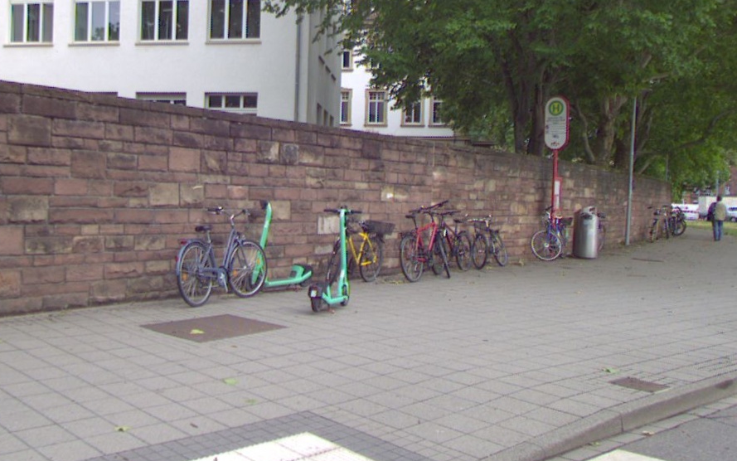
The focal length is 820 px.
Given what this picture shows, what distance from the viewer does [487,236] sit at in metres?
17.1

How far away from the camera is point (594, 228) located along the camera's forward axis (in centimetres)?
2328

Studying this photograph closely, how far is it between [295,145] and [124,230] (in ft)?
10.6

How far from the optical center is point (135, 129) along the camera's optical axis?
897cm

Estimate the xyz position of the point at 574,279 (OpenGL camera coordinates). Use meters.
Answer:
(3.37, -0.78, -14.68)

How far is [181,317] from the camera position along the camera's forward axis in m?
8.21

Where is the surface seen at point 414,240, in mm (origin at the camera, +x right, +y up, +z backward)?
(690, -148, -13291)

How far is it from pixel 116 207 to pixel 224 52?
56.0ft

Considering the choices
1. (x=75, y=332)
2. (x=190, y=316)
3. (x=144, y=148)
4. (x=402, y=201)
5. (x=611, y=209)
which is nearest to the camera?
(x=75, y=332)

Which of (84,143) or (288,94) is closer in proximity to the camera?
(84,143)

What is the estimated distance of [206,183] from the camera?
1002 cm

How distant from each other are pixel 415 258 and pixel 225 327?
18.4 feet

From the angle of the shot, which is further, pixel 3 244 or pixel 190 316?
pixel 190 316

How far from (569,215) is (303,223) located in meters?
9.74

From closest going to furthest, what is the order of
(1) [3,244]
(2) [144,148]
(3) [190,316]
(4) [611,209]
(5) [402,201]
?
(1) [3,244]
(3) [190,316]
(2) [144,148]
(5) [402,201]
(4) [611,209]

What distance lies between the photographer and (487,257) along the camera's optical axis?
1713cm

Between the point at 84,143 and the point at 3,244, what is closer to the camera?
the point at 3,244

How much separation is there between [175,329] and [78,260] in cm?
165

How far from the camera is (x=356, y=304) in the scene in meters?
9.94

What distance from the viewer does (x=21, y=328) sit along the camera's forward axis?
23.0 ft

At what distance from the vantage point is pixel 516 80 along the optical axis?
79.4 ft

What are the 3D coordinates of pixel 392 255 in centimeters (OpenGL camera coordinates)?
(35, -40, -1393)

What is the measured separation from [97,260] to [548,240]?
40.8 feet
